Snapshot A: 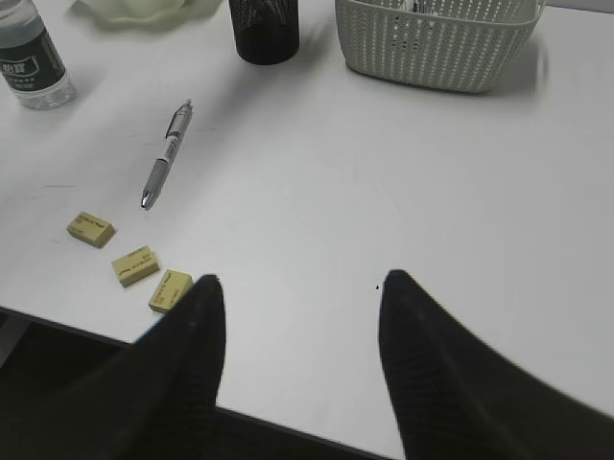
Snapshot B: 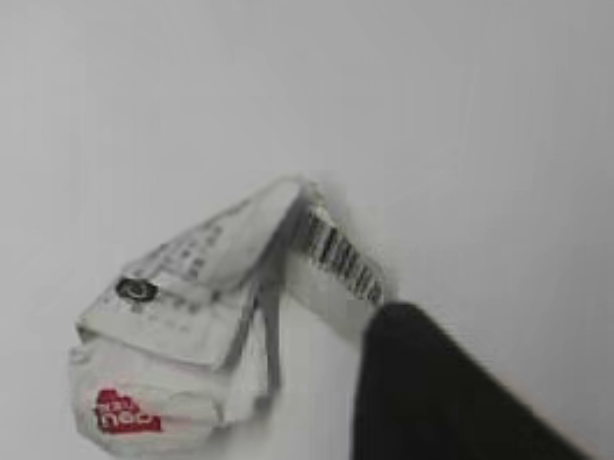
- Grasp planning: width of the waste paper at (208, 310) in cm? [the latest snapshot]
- 4.7 centimetres.
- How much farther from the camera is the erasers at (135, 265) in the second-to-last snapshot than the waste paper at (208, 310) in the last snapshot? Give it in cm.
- 10.1 centimetres.
